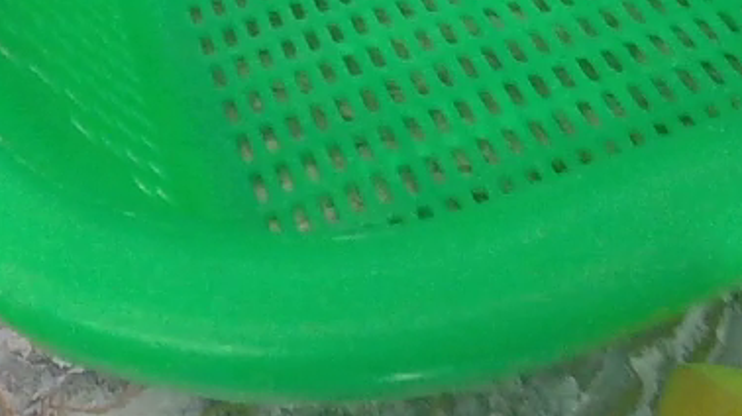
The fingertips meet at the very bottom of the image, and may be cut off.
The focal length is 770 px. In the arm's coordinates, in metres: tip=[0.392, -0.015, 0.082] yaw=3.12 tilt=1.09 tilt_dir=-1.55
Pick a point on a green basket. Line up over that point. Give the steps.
Green basket: pixel (230, 295)
Going straight down, the gripper lands at: (280, 408)
Error right in the image ~ -0.001 m
Error up in the image ~ 0.002 m
Image right, in the arm's axes = (cos(yaw), sin(yaw)) = (cos(3.12), sin(3.12)) = (-1.000, 0.022)
Image up, in the arm's axes = (-sin(yaw), cos(yaw)) = (-0.022, -1.000)
Move = error right * image right + error up * image up = -0.001 * (-1.000, 0.022) + 0.002 * (-0.022, -1.000) = (0.001, -0.002) m
Target = tip + move = (0.392, -0.015) + (0.001, -0.002) = (0.393, -0.017) m
Length of the move = sqrt(0.001**2 + (-0.002)**2) = 0.002 m
Lined up to begin with (within 0.02 m)? 0.002 < 0.02, so yes
